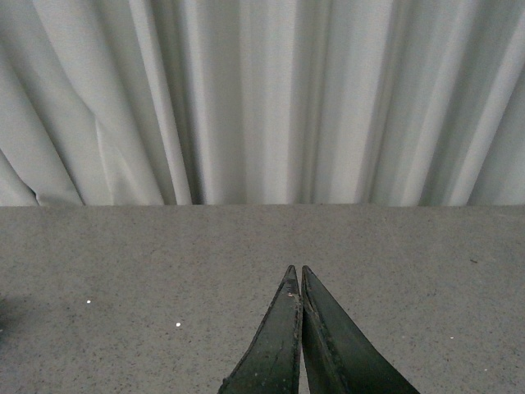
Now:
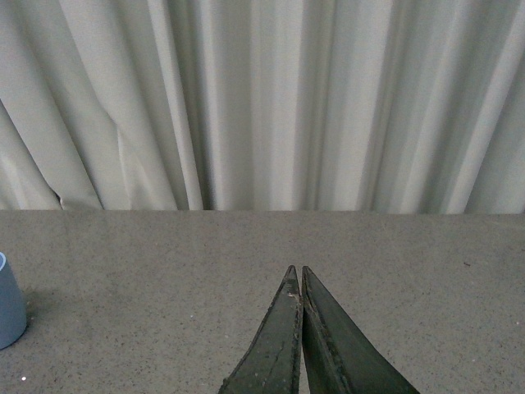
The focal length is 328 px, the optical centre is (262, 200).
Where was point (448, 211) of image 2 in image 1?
[451, 202]
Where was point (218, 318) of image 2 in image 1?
[207, 327]
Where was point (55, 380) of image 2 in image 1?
out of view
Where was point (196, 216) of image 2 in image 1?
[184, 211]
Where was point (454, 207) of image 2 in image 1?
[458, 198]
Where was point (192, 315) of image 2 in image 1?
[178, 323]
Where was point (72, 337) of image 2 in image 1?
[45, 352]
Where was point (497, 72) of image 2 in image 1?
[508, 53]
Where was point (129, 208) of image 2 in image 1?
[111, 203]
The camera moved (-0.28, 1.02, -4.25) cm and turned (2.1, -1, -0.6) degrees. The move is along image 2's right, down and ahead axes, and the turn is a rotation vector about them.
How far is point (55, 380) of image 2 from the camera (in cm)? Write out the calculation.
Same point in image 1: out of view, so can't triangulate
Estimated depth ~ 36.3 cm
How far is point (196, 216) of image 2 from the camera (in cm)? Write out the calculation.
Same point in image 1: (184, 211)
Lens distortion: small
Corrected for the turn = (184, 211) rotated by (-2.1, 1, 0.6) degrees = (190, 222)
Disparity in x = 190 - 196 = -6 px, too small to triangulate
Estimated depth ~ 65.8 cm
